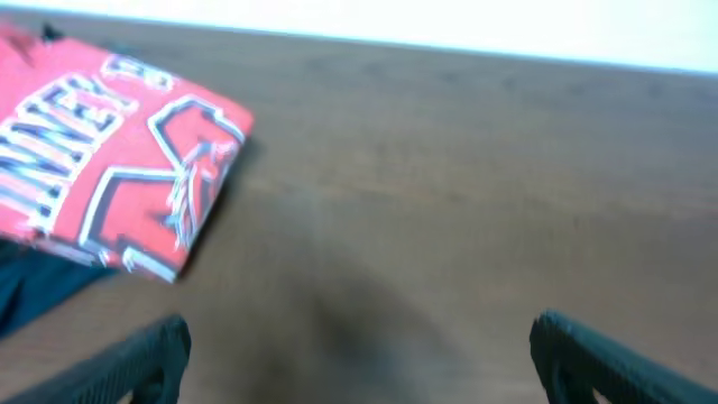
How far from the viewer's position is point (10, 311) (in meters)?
0.231

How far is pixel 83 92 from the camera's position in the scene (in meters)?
0.254

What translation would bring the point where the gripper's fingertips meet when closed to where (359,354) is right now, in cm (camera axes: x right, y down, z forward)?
(-0.1, 6.9, 15.2)

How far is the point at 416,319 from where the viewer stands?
26.8cm

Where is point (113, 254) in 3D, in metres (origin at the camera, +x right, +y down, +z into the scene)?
(-0.158, 0.033, 0.230)

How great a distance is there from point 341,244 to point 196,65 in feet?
1.131

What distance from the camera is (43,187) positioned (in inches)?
8.40

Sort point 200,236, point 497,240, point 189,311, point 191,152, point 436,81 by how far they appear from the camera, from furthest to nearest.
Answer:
point 436,81 → point 497,240 → point 200,236 → point 191,152 → point 189,311

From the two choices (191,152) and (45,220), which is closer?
(45,220)

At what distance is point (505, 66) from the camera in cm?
56.9

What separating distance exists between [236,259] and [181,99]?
13.5 cm

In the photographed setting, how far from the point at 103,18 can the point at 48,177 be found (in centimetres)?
47.5

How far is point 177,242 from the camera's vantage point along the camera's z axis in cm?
25.5

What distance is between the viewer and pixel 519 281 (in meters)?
0.300

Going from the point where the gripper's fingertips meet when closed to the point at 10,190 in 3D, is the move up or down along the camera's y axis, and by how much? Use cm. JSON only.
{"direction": "up", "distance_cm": 4.1}

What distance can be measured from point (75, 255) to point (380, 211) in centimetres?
22.9

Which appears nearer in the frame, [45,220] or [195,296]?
[45,220]

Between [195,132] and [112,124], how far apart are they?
5.4 cm

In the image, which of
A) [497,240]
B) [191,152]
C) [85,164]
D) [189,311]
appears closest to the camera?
[85,164]

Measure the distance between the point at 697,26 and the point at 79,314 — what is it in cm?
88.3

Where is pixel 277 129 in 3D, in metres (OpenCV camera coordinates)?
(-0.094, -0.081, 0.405)

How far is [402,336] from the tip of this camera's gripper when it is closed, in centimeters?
17.7

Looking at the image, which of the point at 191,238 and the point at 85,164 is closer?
the point at 85,164

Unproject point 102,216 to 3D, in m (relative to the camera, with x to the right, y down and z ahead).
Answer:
(-0.164, 0.008, 0.228)

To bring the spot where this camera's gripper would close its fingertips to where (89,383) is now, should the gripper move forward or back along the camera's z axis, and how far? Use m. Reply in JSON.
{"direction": "back", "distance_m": 0.034}

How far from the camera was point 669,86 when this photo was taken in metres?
0.578

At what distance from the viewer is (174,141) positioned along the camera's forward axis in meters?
0.269
